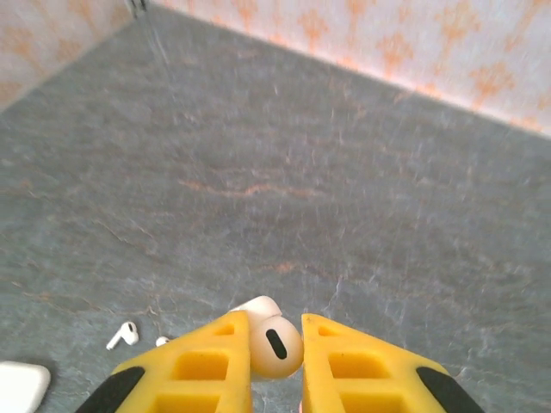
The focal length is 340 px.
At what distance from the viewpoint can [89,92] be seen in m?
0.558

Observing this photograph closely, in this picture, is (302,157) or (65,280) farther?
(302,157)

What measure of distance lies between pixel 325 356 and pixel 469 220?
388 millimetres

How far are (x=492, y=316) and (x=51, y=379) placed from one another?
44.2cm

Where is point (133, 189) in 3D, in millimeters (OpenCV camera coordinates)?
(-192, -18, 444)

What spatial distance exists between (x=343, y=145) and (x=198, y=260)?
24.4 cm

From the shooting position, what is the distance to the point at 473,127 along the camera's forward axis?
18.41 inches

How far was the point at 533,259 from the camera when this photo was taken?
0.362 meters

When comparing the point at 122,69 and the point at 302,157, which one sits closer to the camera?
the point at 302,157

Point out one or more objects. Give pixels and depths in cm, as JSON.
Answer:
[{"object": "white earbud", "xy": [275, 348], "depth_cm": 8.4}]

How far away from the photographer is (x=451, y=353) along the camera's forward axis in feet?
1.046

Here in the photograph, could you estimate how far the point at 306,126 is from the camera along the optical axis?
0.487m

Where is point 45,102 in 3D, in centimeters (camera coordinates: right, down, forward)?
(-38.7, -16.7, 55.1)

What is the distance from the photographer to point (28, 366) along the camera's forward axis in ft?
1.057

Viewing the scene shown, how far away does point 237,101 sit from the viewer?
1.715 feet

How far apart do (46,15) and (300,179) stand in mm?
587

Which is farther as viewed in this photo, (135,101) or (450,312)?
(135,101)

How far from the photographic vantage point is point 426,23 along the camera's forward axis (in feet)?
1.501
